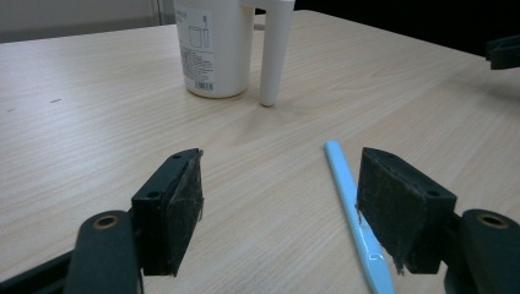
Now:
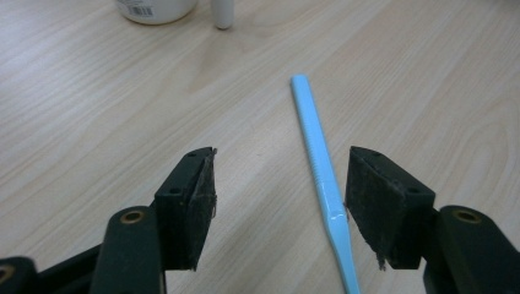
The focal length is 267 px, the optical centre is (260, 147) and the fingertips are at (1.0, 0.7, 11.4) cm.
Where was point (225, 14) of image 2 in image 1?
[270, 94]
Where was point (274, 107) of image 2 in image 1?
[309, 163]
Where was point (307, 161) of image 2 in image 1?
[341, 208]
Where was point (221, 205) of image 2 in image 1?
[254, 238]
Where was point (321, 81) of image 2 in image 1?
[352, 150]
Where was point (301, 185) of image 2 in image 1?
[336, 230]
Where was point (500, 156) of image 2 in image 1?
out of view
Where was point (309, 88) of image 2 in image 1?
[342, 151]
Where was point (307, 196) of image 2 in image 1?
[343, 241]
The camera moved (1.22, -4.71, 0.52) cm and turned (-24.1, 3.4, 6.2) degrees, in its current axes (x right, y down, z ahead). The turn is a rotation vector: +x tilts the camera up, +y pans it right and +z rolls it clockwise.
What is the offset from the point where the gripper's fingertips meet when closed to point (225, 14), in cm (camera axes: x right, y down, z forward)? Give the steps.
In image 1: (270, 94)
Lens distortion: small
Corrected for the turn = (270, 94) rotated by (24.1, -3.4, -6.2) degrees = (240, -42)
Shift in y = -42 - 14 = -56 px
Pixels from centre = -42 - 147 = -189 px
Depth = (focal length · move down - pixels from centre · move ahead) / shift = (267 · (-4.71) - (-189) · 0.52) / (-56) = (-1257.57 - (-98.28)) / (-56) = -1159.29 / (-56) = 20.7 cm
Right of the camera = (x - centre x) · depth / focal length = (225 - 260) · 20.7 / 267 = -2.7 cm
Down from the camera = (y - centre y) · depth / focal length = (14 - 147) · 20.7 / 267 = -10.3 cm
From the fingertips = (right, down, depth) - fingertips = (-2.7, -10.3, 20.7) - (1.0, 0.7, 11.4) = (-3.7, -11.0, 9.3) cm
Would the fingertips close on that exact spot? no
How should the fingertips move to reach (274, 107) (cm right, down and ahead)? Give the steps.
In image 1: (309, 163)
Lens distortion: small
Corrected for the turn = (309, 163) rotated by (24.1, -3.4, -6.2) degrees = (291, 42)
Shift in y = 42 - 107 = -65 px
Pixels from centre = 42 - 147 = -105 px
Depth = (focal length · move down - pixels from centre · move ahead) / shift = (267 · (-4.71) - (-105) · 0.52) / (-65) = (-1257.57 - (-54.6)) / (-65) = -1202.97 / (-65) = 18.5 cm
Right of the camera = (x - centre x) · depth / focal length = (274 - 260) · 18.5 / 267 = 1.0 cm
Down from the camera = (y - centre y) · depth / focal length = (107 - 147) · 18.5 / 267 = -2.8 cm
From the fingertips = (right, down, depth) - fingertips = (1.0, -2.8, 18.5) - (1.0, 0.7, 11.4) = (0.0, -3.5, 7.1) cm
Would the fingertips close on that exact spot? no
